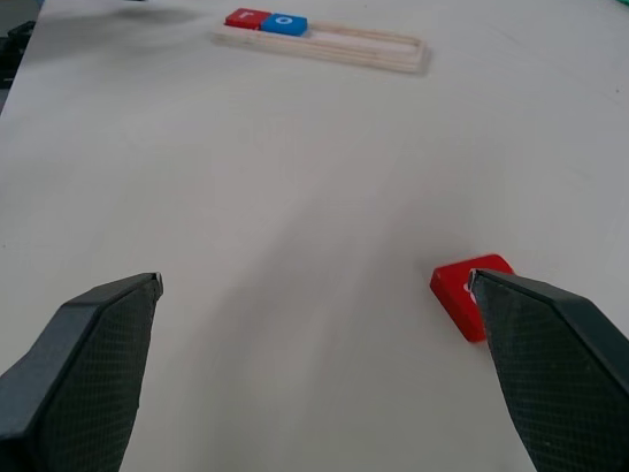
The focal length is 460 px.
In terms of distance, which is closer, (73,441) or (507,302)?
(73,441)

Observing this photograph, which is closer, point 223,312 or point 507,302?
point 507,302

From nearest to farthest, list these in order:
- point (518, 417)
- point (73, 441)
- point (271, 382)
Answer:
point (73, 441), point (518, 417), point (271, 382)

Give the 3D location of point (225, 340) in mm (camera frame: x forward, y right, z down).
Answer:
(154, -31, 36)

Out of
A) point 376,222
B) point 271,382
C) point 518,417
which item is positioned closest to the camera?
point 518,417

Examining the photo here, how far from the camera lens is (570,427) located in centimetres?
6.8

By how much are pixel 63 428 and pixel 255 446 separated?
8.1 cm

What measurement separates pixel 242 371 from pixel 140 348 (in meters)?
0.064

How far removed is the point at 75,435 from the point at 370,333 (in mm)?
114

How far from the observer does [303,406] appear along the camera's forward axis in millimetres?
139

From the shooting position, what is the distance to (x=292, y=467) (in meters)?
0.125

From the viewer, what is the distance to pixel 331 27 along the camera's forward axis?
0.343 meters

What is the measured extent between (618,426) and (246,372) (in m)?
0.107

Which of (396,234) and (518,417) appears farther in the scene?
(396,234)

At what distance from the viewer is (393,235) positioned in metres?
0.196

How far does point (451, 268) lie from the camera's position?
16.9 cm

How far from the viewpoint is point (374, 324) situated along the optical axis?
164mm

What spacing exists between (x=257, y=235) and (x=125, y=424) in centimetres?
12.2

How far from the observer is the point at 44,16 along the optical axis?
35.9 centimetres

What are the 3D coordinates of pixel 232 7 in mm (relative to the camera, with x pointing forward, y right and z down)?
(389, -70, -195)

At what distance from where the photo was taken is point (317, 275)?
179mm

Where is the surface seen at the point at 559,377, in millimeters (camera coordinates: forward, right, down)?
(71, 38, 22)

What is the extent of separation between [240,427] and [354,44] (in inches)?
11.32
